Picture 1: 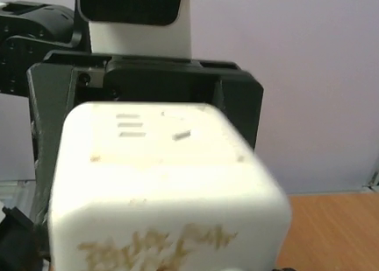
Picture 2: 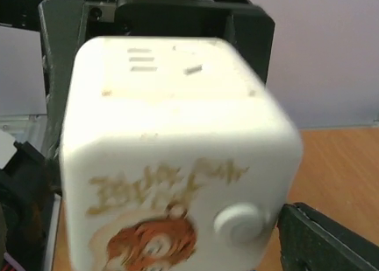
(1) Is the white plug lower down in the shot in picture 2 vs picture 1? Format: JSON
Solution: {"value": "no"}
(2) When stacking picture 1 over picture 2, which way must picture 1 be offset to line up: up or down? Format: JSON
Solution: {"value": "up"}
